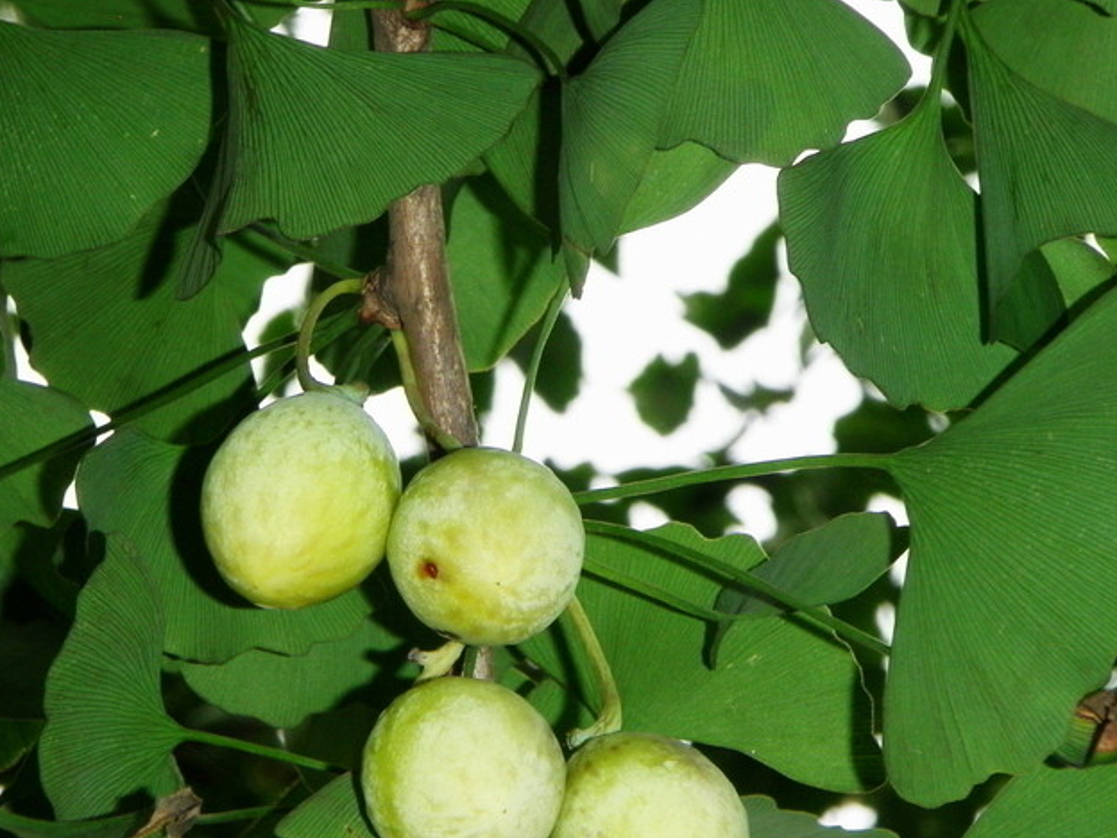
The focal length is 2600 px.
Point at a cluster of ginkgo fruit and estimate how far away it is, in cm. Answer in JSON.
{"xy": [468, 727], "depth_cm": 28.9}
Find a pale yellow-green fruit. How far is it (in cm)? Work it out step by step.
Pixel: (301, 500)
Edges: (251, 598), (351, 396)
Size in pixels = √((351 − 251)² + (598 − 396)²) = 225 px
True size ≈ 2.6 cm
Distance from the camera = focal length × true size ÷ size in pixels = 2600 × 2.6 ÷ 225 = 30.0 cm
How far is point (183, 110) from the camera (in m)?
0.31
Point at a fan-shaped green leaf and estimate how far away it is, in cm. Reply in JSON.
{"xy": [1058, 529], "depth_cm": 30.0}
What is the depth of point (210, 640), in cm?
34.2
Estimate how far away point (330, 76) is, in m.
0.30
